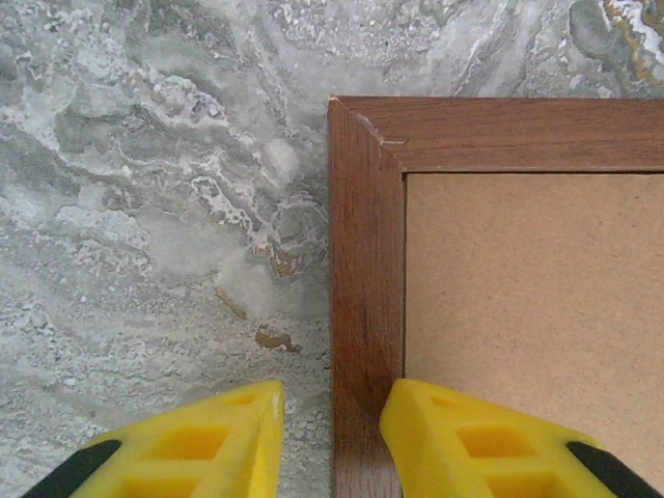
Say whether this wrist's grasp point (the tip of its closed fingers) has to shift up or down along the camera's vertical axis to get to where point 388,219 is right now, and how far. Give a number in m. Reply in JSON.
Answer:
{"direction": "up", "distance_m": 0.042}

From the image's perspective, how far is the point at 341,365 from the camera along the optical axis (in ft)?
0.331

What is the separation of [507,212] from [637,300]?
4.3 centimetres

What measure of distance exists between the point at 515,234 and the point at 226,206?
2.79 inches

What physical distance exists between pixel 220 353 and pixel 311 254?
3.4 cm

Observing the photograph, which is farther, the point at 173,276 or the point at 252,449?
the point at 173,276

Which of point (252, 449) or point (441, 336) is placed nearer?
point (252, 449)

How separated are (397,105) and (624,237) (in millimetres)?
66

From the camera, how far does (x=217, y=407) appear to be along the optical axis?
0.248 feet

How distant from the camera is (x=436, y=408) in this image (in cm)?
7.5

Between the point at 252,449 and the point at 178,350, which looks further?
the point at 178,350

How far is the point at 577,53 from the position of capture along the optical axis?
0.101m

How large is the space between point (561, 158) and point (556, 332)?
0.044 metres

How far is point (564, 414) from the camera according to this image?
10.8 cm

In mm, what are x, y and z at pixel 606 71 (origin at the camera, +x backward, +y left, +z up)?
(-102, -68, 45)

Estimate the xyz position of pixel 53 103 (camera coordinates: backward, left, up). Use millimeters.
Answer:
(-95, 67, 35)

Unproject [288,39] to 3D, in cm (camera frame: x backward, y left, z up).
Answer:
(-9.7, 1.2, 5.0)

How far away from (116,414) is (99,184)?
58 millimetres

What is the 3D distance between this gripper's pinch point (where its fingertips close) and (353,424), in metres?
0.013

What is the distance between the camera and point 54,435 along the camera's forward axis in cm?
10.2

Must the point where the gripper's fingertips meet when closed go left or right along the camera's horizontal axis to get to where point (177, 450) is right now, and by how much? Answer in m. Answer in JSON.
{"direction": "left", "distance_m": 0.029}

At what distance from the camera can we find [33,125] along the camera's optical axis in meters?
0.095

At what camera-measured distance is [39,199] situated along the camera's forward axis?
0.318ft

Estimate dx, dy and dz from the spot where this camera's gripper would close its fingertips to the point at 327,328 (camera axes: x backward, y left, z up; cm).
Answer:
(-1.1, 0.4, 1.5)

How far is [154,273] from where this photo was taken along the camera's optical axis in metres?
0.100
